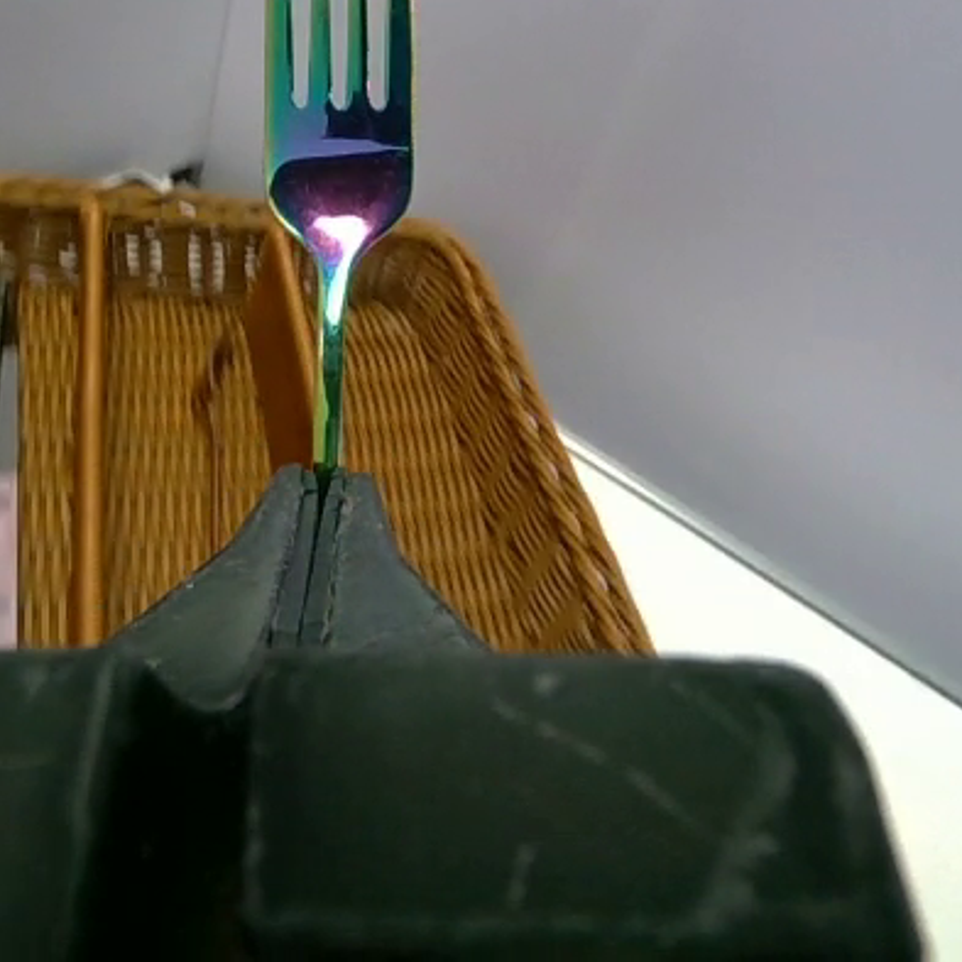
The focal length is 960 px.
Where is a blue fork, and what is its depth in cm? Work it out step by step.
Position in the image: (336, 160)
Edge pixels: (265, 152), (412, 152)
Apparent size = 412 - 265 = 147 px
Physical size ≈ 2.4 cm
Distance = focal length · physical size / apparent size = 960 · 2.4 / 147 = 15.7 cm
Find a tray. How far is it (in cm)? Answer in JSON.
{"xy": [150, 449], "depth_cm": 41.5}
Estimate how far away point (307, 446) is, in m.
0.39
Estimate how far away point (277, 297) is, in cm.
44.5
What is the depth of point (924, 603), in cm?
48.1
